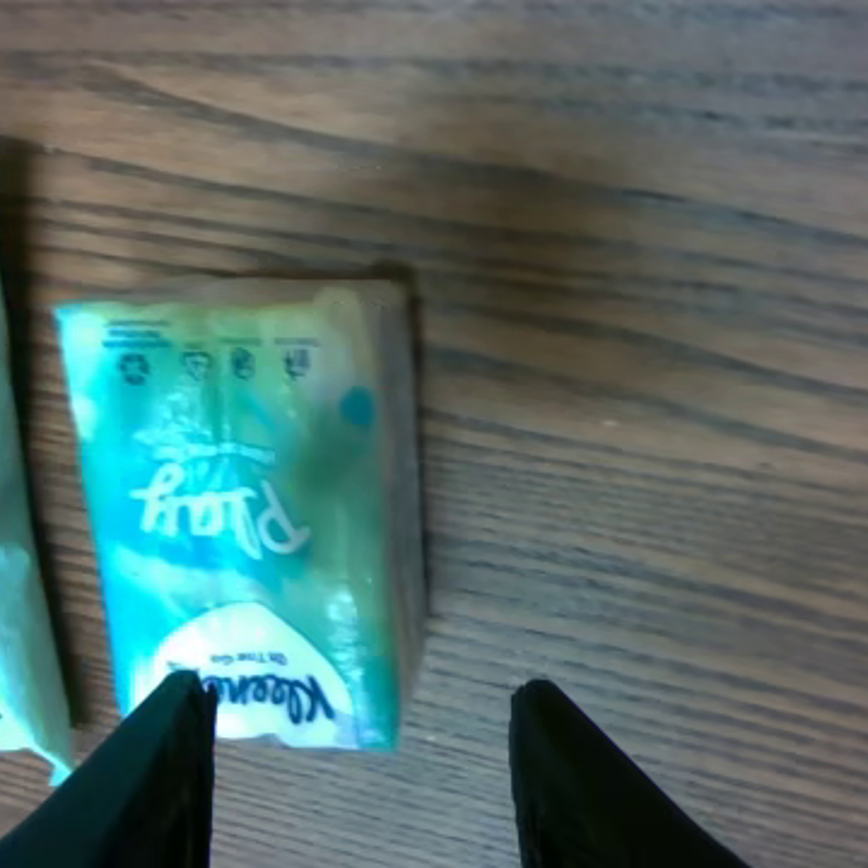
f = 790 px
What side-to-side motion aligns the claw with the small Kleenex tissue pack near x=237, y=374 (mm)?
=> Looks like 20 millimetres left.
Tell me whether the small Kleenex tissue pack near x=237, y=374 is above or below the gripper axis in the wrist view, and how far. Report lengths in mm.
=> Move 33 millimetres up.
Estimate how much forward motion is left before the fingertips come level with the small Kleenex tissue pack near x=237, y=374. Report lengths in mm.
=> That'd be 31 millimetres.
